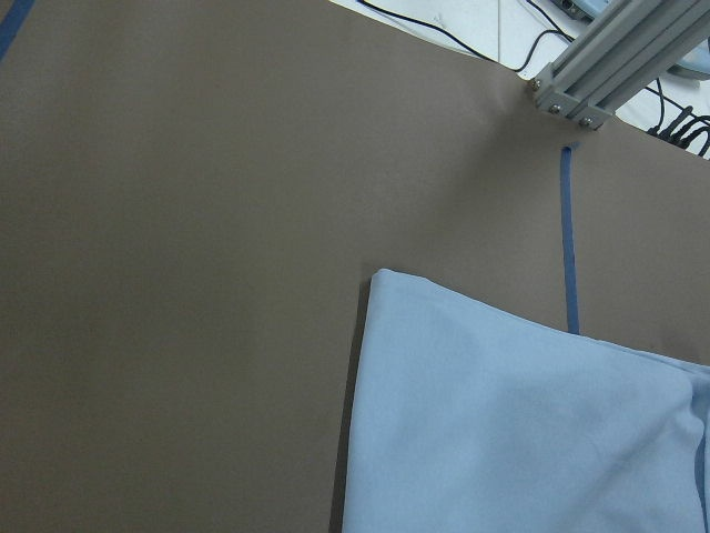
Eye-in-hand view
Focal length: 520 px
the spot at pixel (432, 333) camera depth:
32.6 centimetres.
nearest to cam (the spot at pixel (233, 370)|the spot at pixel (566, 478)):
The spot at pixel (233, 370).
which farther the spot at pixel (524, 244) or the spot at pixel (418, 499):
The spot at pixel (524, 244).
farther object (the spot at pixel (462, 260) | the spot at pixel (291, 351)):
The spot at pixel (462, 260).
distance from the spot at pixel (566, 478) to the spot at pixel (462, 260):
15.2 centimetres.
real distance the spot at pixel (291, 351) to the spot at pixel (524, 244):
19.6 centimetres.
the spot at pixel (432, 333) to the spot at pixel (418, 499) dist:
9.7 centimetres.
